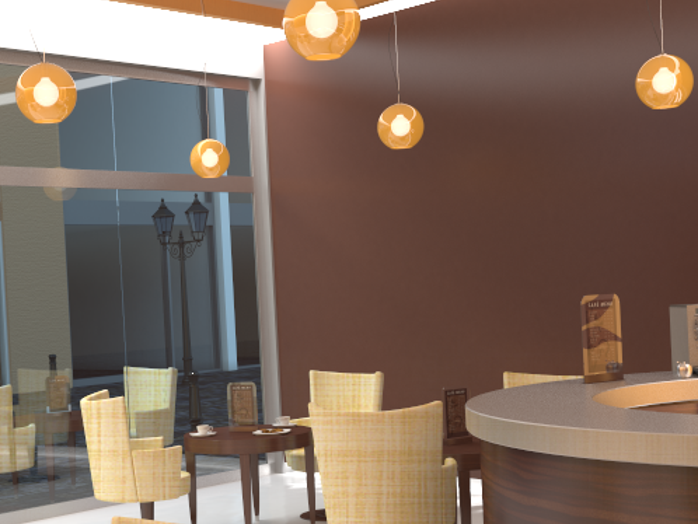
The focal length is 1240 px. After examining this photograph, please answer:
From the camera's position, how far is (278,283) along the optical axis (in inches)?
433

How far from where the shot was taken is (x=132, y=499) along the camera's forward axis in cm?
757

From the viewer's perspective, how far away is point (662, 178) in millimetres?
8313

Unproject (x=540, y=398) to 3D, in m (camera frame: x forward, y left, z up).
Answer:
(5.31, -0.80, -0.58)

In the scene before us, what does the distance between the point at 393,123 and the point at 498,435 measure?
3.72m

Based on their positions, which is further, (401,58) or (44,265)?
(401,58)

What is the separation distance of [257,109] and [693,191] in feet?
14.1

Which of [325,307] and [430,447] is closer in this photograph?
[430,447]

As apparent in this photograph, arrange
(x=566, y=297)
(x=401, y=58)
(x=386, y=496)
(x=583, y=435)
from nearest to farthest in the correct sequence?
(x=583, y=435) → (x=386, y=496) → (x=566, y=297) → (x=401, y=58)

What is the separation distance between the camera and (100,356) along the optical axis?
9582 mm

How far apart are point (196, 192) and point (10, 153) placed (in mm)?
1876

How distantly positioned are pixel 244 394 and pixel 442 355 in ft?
6.78

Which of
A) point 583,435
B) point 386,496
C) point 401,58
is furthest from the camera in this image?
point 401,58

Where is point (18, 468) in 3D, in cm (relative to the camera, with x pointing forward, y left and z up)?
(894, 243, -152)

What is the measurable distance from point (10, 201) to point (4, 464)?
6.37 feet

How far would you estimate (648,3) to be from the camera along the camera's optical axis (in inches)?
330

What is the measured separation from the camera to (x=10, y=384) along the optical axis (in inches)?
352

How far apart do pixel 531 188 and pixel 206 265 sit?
2.90 meters

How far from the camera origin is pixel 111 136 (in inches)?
386

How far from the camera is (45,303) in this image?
30.2 ft

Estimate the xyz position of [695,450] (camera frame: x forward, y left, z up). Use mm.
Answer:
(3908, -1058, -581)

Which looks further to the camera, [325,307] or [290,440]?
[325,307]

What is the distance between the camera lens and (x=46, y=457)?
360 inches
